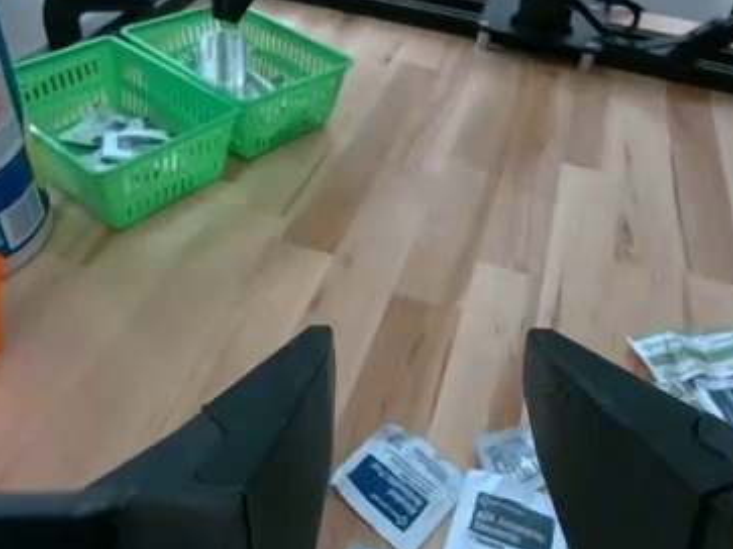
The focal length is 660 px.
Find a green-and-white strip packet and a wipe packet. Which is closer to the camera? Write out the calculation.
Green-and-white strip packet: pixel (727, 354), depth ≈ 38.4 cm
Wipe packet: pixel (396, 479), depth ≈ 30.6 cm
Compare the depths: 30.6 < 38.4
Closer: wipe packet
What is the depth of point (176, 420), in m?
0.320
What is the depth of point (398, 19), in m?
0.709
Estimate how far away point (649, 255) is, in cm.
44.9
